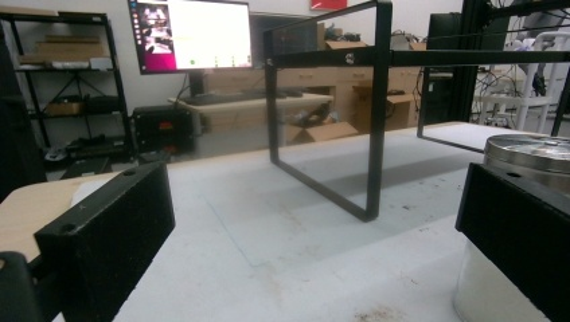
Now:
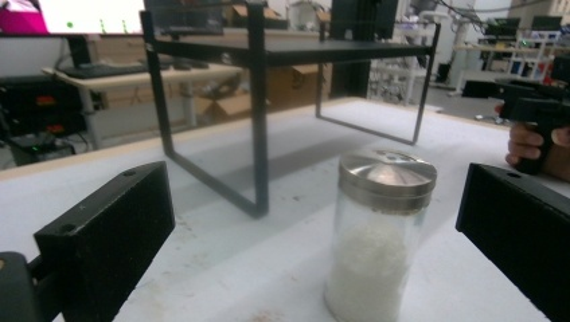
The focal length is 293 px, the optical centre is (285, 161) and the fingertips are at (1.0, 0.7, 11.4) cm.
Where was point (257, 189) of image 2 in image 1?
[369, 194]
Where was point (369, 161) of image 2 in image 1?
[524, 143]
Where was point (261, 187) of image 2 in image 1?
[373, 191]
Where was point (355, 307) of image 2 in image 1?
[502, 317]
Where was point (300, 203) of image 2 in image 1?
[411, 212]
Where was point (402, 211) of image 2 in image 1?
out of view
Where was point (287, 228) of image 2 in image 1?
[400, 233]
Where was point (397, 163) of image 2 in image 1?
[560, 145]
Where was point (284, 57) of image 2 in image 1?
[406, 57]
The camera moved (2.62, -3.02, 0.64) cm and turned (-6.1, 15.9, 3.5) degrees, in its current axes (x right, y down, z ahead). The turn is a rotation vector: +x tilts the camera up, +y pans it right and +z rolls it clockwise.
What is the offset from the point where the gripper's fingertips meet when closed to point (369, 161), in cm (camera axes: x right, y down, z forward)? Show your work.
In image 1: (524, 143)
Lens distortion: small
Corrected for the turn = (524, 143) rotated by (6.1, -15.9, -3.5) degrees = (411, 106)
Shift in y = 106 - 161 = -55 px
Pixels from centre = 106 - 161 = -55 px
Depth = (focal length × move down - pixels from centre × move ahead) / shift = (293 × (-3.02) - (-55) × 0.64) / (-55) = (-884.86 - (-35.2)) / (-55) = -849.66 / (-55) = 15.4 cm
Right of the camera = (x - centre x) × depth / focal length = (369 - 285) × 15.4 / 293 = 4.4 cm
Down from the camera = (y - centre y) × depth / focal length = (161 - 161) × 15.4 / 293 = 0.0 cm
Offset = (right, down, depth) - fingertips = (4.4, 0.0, 15.4) - (1.0, 0.7, 11.4) = (3.4, -0.7, 4.0) cm
If I closed now, would that point be between the fingertips? no
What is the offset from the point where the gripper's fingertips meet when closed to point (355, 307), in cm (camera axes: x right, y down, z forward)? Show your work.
In image 1: (502, 317)
Lens distortion: small
Corrected for the turn = (502, 317) rotated by (6.1, -15.9, -3.5) degrees = (395, 252)
Shift in y = 252 - 307 = -55 px
Pixels from centre = 252 - 161 = 91 px
Depth = (focal length × move down - pixels from centre × move ahead) / shift = (293 × (-3.02) - 91 × 0.64) / (-55) = (-884.86 - 58.24) / (-55) = -943.1 / (-55) = 17.1 cm
Right of the camera = (x - centre x) × depth / focal length = (355 - 285) × 17.1 / 293 = 4.1 cm
Down from the camera = (y - centre y) × depth / focal length = (307 - 161) × 17.1 / 293 = 8.5 cm
Offset = (right, down, depth) - fingertips = (4.1, 8.5, 17.1) - (1.0, 0.7, 11.4) = (3.1, 7.8, 5.7) cm
If I closed now, would that point be between the fingertips? no
